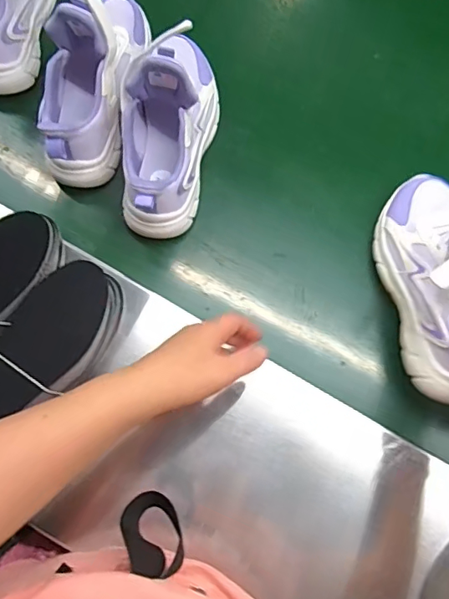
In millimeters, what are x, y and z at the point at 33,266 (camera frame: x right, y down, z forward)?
(-176, -31, 463)

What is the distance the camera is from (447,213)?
1.614 ft

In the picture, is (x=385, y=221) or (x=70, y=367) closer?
(x=70, y=367)

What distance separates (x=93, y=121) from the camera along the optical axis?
49.5 cm

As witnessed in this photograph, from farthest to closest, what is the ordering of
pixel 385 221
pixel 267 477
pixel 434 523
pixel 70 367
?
pixel 267 477, pixel 434 523, pixel 385 221, pixel 70 367

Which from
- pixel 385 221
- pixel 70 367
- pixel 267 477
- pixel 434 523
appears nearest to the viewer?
pixel 70 367

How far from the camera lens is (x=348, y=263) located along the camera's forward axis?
1.776ft

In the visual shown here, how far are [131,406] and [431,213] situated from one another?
0.346 meters

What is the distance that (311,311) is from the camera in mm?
537

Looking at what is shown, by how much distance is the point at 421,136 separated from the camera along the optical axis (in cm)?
57.7

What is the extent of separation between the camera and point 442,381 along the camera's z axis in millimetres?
444

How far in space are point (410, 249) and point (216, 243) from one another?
0.658 feet

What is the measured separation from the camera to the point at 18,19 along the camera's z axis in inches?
21.12

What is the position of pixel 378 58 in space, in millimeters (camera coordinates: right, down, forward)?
(188, -293, 599)

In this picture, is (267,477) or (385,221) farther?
(267,477)

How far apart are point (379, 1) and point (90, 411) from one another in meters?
0.593

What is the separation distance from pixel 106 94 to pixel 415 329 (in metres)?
0.381

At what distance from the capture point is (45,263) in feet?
1.532

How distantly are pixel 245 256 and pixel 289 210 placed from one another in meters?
0.073

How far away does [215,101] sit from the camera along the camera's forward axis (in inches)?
22.22

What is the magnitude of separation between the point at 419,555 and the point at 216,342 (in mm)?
413

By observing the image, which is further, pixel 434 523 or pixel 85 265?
pixel 434 523

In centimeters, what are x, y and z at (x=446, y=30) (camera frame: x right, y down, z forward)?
(27.3, -33.1, 60.3)
